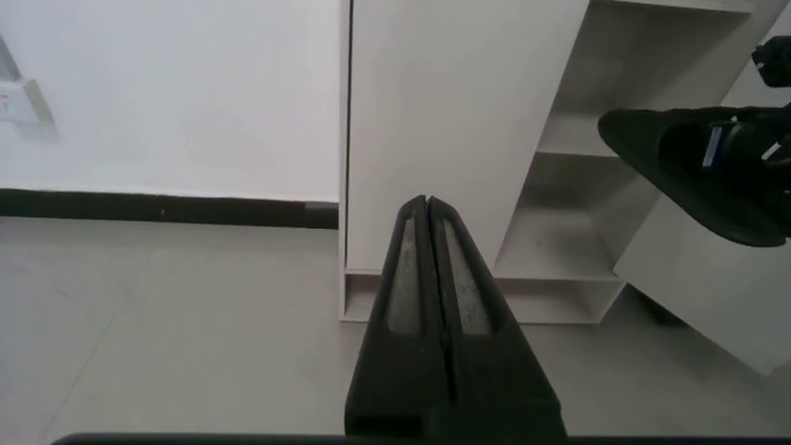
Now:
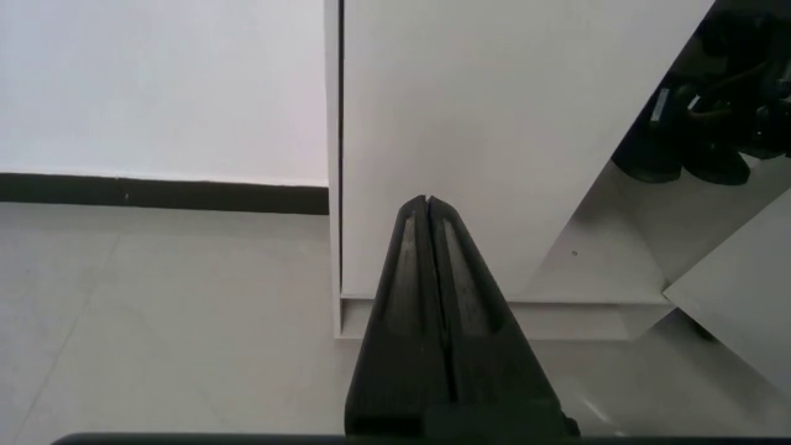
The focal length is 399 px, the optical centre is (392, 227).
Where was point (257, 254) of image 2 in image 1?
[274, 257]
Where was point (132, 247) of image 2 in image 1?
[167, 253]
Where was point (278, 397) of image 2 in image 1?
[294, 368]
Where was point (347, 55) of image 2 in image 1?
[362, 72]
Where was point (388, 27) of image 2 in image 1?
[388, 54]
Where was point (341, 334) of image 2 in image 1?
[345, 315]
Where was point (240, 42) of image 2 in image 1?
[270, 84]
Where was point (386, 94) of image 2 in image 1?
[386, 99]
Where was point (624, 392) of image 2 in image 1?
[591, 364]
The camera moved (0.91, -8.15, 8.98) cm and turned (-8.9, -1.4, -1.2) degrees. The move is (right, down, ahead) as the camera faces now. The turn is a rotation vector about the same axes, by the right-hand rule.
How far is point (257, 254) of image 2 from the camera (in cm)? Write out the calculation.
Same point in image 1: (274, 257)
Lens distortion: small
With the camera's turn undone = (274, 257) rotated by (8.9, 1.4, 1.2) degrees = (284, 193)
Shift in y = 193 − 254 = -61 px
Pixels from centre = 193 − 227 = -34 px
Depth = (focal length × move down − pixels from centre × move ahead) / shift = (399 × (-8.15) − (-34) × 8.98) / (-61) = (-3251.85 − (-305.32)) / (-61) = -2946.53 / (-61) = 48.3 cm
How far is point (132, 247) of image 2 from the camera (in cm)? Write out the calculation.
Same point in image 1: (167, 253)
Lens distortion: small
With the camera's turn undone = (167, 253) rotated by (8.9, 1.4, 1.2) degrees = (179, 186)
Shift in y = 186 − 247 = -61 px
Pixels from centre = 186 − 227 = -41 px
Depth = (focal length × move down − pixels from centre × move ahead) / shift = (399 × (-8.15) − (-41) × 8.98) / (-61) = (-3251.85 − (-368.18)) / (-61) = -2883.67 / (-61) = 47.3 cm
